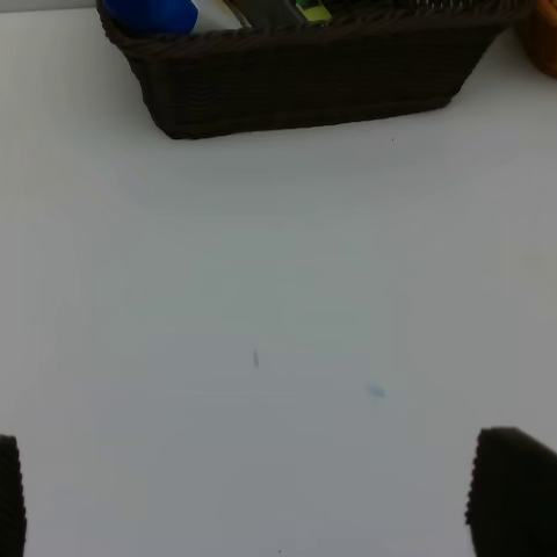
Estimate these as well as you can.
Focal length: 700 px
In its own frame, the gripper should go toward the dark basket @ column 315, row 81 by 61mm to the right and 10mm up.
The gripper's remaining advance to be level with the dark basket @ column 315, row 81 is 420mm.
